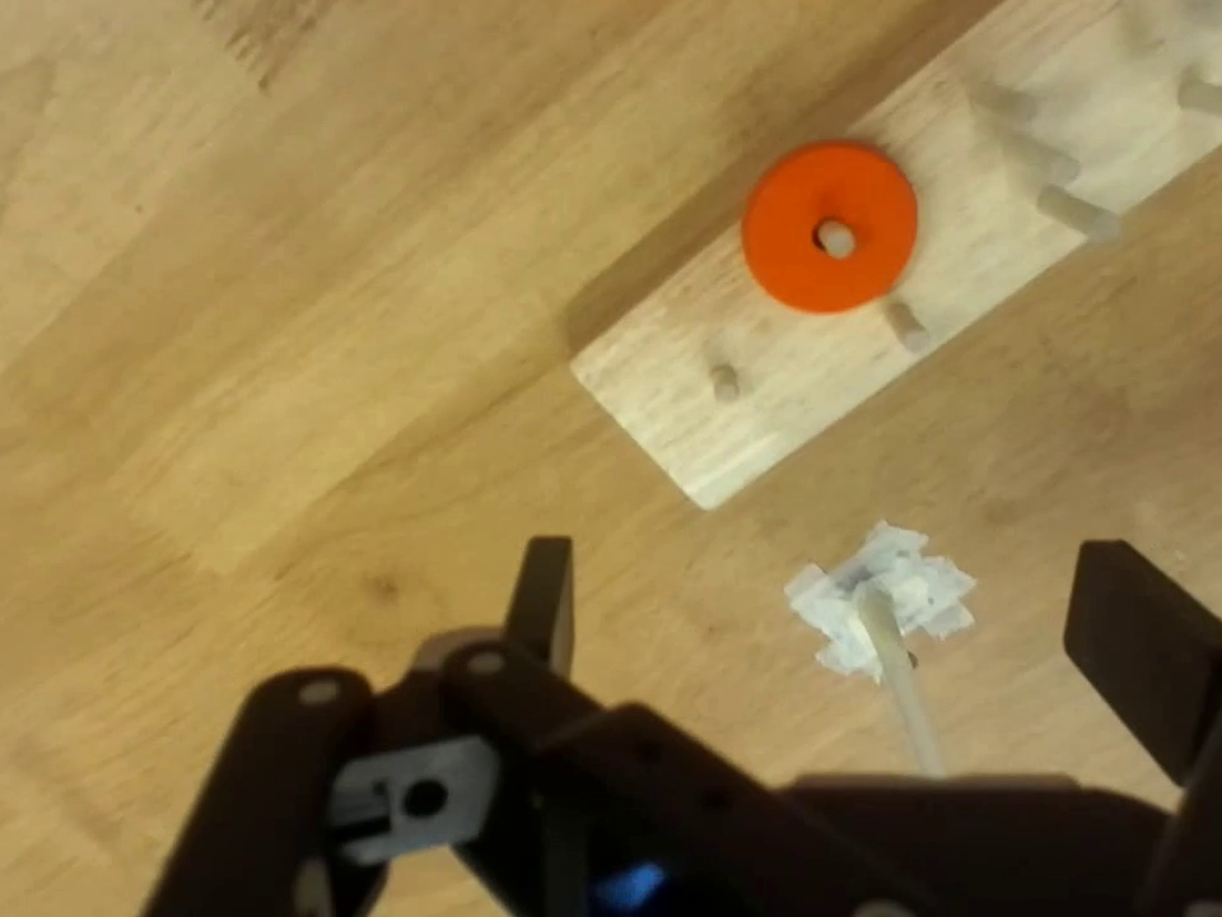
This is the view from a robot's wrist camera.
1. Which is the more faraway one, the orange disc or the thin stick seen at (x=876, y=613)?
The thin stick
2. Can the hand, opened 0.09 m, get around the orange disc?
Yes
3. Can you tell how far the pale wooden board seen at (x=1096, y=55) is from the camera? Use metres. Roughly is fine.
Approximately 0.19 m
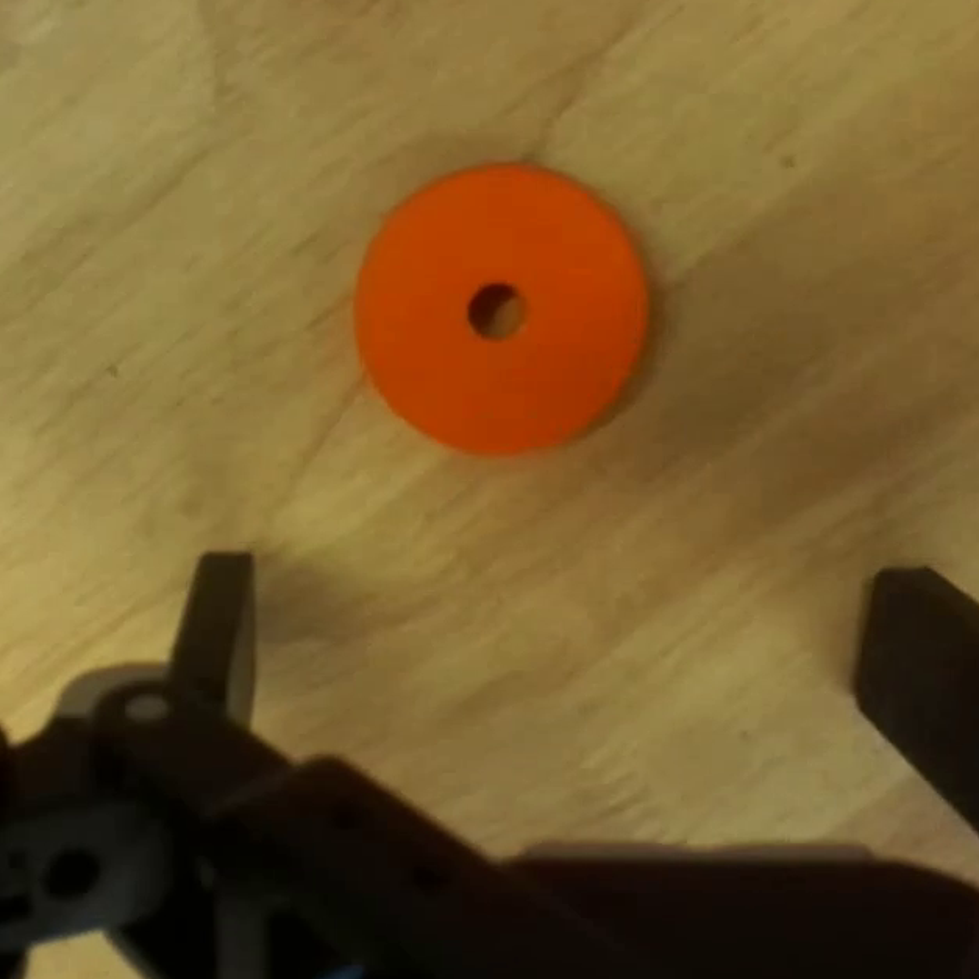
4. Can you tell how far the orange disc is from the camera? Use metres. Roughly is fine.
Approximately 0.15 m
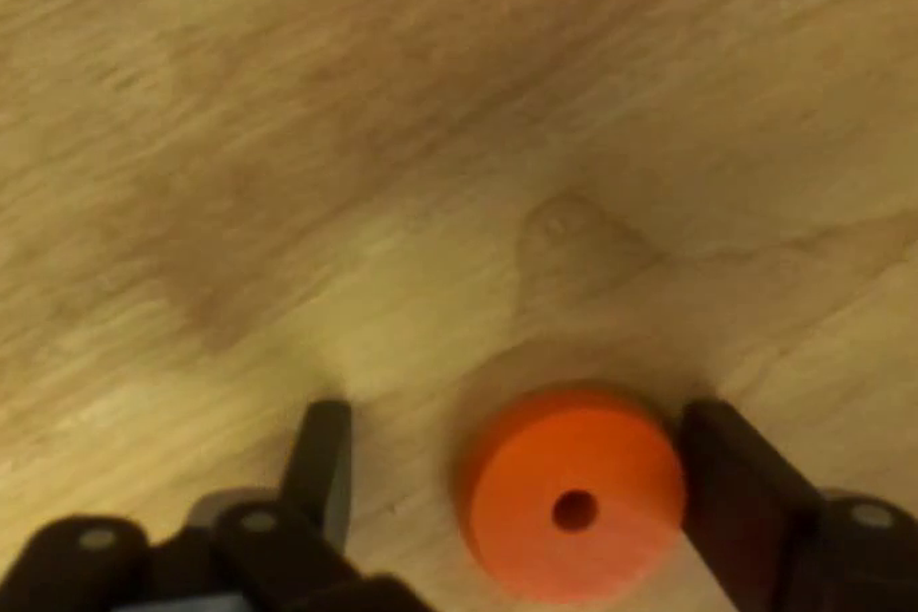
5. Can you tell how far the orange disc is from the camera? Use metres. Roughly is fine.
Approximately 0.16 m
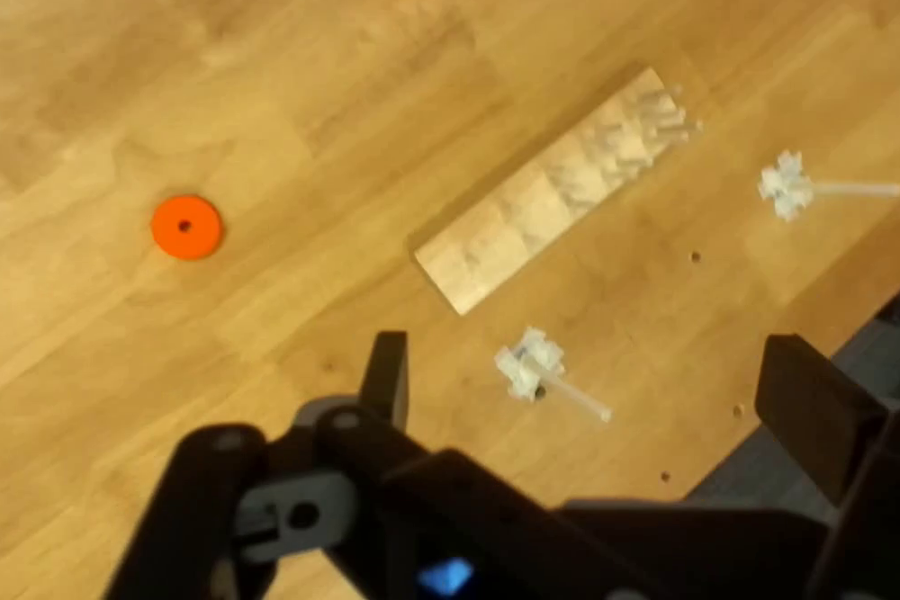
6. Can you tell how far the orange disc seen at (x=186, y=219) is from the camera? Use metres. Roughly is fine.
Approximately 0.38 m
